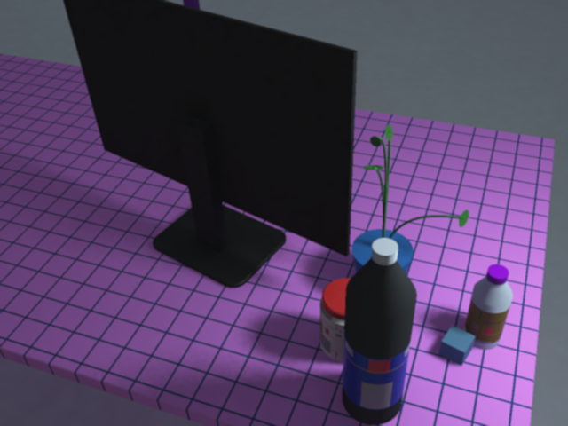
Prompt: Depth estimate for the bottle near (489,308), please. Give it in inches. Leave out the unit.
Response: 36.3

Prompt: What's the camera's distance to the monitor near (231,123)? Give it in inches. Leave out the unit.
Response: 38.4

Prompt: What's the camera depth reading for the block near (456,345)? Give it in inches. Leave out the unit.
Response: 37.4

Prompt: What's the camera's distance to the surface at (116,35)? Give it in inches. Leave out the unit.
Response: 40.3

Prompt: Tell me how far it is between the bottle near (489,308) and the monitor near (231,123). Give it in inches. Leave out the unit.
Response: 19.0

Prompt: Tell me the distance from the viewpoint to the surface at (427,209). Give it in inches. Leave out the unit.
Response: 49.2

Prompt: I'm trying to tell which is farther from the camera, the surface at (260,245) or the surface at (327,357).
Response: surface at (260,245)

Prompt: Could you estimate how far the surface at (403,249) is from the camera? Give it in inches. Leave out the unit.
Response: 40.6

